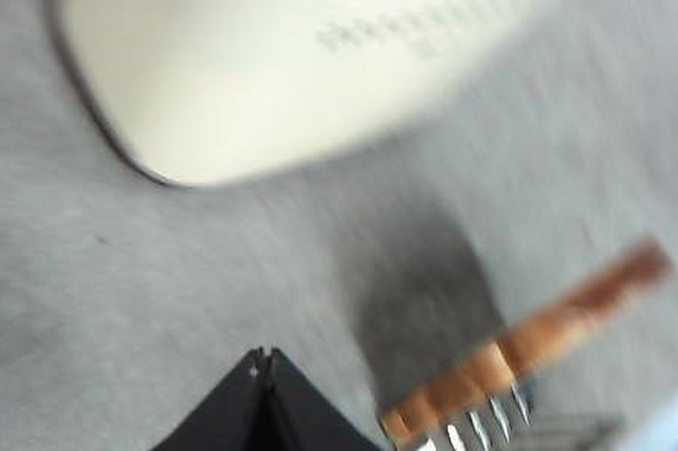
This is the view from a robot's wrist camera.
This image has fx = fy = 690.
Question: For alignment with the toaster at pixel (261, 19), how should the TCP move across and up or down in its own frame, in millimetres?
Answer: It's 2 millimetres to the left and 56 millimetres up in the gripper's frame.

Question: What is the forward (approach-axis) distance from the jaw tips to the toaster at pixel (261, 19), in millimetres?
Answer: Still 156 millimetres.

